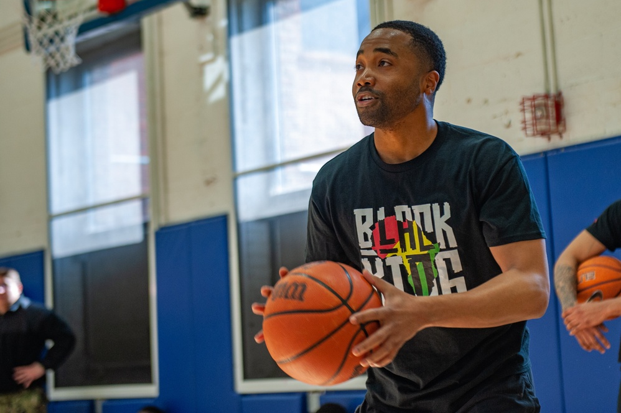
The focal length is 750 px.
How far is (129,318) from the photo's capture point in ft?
25.8

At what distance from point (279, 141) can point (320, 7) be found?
122cm

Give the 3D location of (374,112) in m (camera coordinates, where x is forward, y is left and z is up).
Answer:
(2.64, -0.23, 0.33)

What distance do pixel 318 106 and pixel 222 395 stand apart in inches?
108

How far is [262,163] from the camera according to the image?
6.88 metres

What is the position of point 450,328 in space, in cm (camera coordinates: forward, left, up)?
(249, -46, -40)

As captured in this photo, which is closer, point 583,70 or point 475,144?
point 475,144

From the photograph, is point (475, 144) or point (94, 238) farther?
point (94, 238)

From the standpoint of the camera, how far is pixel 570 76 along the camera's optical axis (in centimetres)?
475

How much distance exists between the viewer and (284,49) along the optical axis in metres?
6.81

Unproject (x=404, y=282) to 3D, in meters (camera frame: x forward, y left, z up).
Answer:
(2.59, -0.32, -0.26)

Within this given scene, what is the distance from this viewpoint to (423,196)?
2541mm

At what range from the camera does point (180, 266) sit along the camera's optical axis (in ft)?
23.9

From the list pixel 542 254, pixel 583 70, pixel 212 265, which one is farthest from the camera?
pixel 212 265

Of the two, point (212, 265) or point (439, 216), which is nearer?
point (439, 216)

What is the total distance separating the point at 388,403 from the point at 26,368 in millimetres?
5280

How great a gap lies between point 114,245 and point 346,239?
5.79 meters

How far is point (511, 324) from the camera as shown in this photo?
2494 millimetres

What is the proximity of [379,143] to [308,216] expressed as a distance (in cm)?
40

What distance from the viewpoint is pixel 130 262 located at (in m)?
7.93

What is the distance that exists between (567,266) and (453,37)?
2011mm

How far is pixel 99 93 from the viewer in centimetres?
849

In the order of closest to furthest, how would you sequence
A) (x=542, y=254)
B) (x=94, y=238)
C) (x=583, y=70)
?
1. (x=542, y=254)
2. (x=583, y=70)
3. (x=94, y=238)
